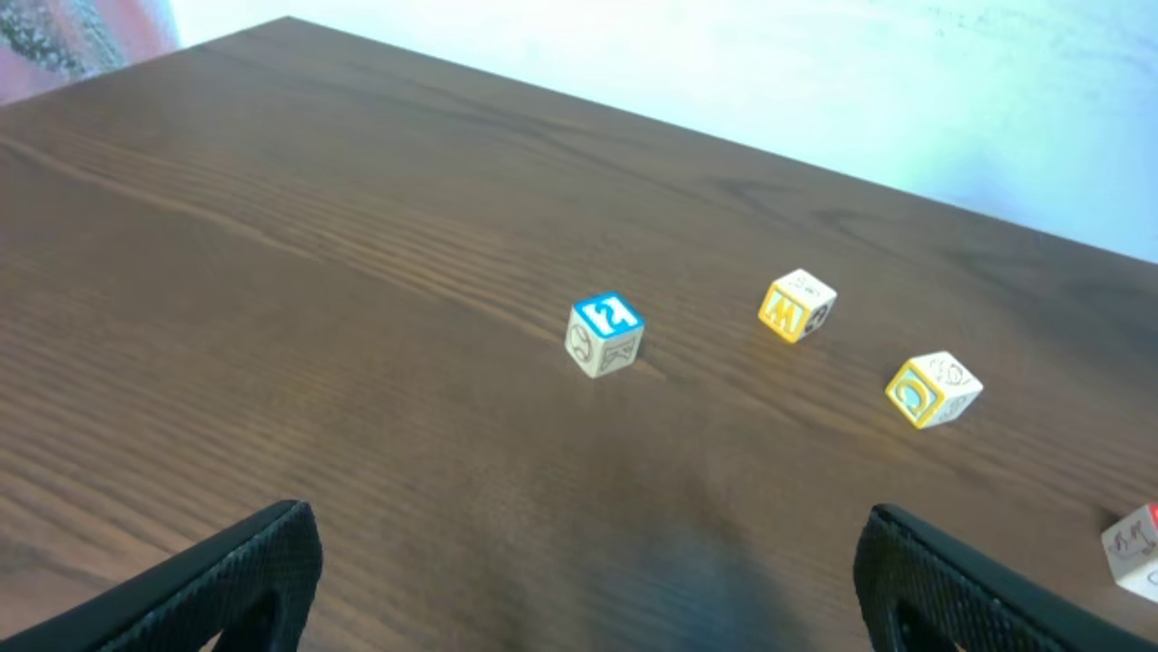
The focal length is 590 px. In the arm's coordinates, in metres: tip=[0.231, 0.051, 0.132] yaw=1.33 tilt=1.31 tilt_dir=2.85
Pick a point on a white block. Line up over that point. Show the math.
White block: pixel (1128, 553)
Where the gripper would land: below the picture
Gap right in the picture ≈ 0.282 m
Gap up in the picture ≈ 0.087 m
Picture right, in the arm's axes = (cos(yaw), sin(yaw)) = (cos(1.33), sin(1.33)) = (0.238, 0.971)
Picture up, in the arm's axes = (-sin(yaw), cos(yaw)) = (-0.971, 0.238)
Move = gap right · picture right + gap up · picture up = 0.282 · (0.238, 0.971) + 0.087 · (-0.971, 0.238) = (-0.017, 0.295) m
New position = tip + move = (0.231, 0.051) + (-0.017, 0.295) = (0.214, 0.346) m
Distance to move = √((-0.017)² + 0.295²) = 0.295 m
Lined up before moving (within 0.02 m)? 0.295 ≥ 0.02, so no
